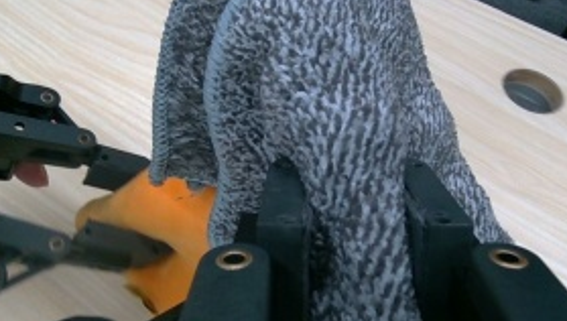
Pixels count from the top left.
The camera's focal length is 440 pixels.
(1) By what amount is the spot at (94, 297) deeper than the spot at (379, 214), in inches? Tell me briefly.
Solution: 6.8 inches behind.
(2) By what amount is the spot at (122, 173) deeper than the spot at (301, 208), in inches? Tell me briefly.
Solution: 5.2 inches behind.
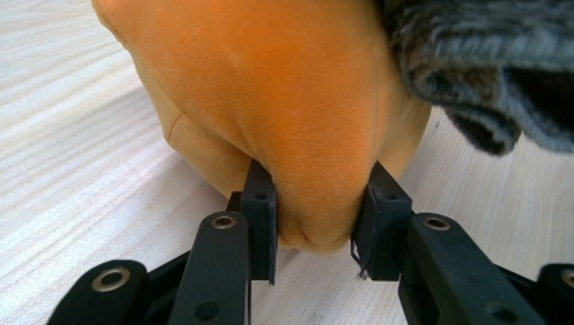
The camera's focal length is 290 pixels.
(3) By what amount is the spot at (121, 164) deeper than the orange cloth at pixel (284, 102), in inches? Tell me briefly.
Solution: 3.0 inches behind.
